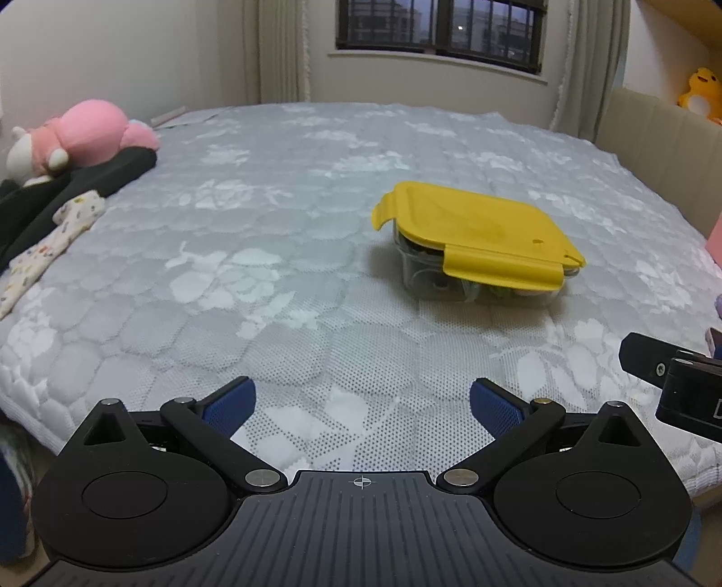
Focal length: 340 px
the grey patterned bed at (271, 280) vs the yellow lid at (479, 239) closest: The yellow lid.
camera-to-spot at pixel (452, 201) distance: 0.35 meters.
nearer to lens (the spot at pixel (253, 92) / the spot at pixel (391, 278)): The spot at pixel (391, 278).
camera-nearest of the spot at pixel (240, 385) and the spot at pixel (301, 439): The spot at pixel (240, 385).
